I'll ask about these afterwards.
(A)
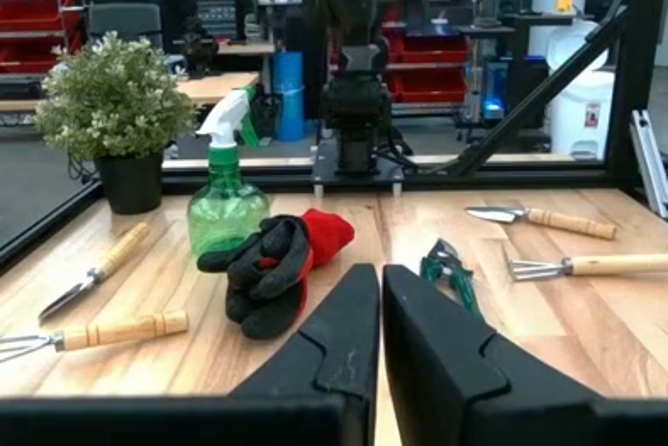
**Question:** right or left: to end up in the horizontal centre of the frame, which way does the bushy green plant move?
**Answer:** Right

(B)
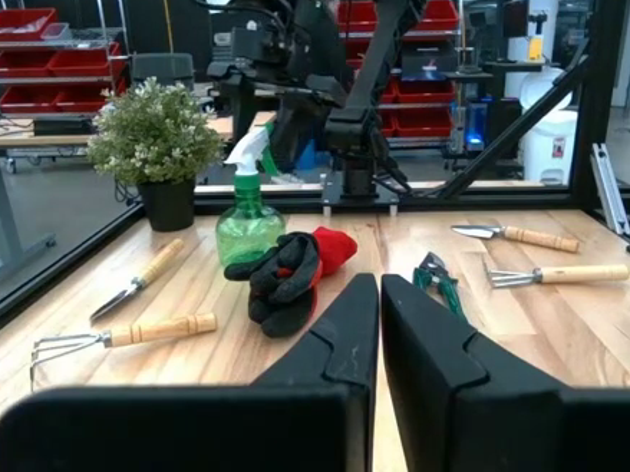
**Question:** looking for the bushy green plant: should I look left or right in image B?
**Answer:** Left

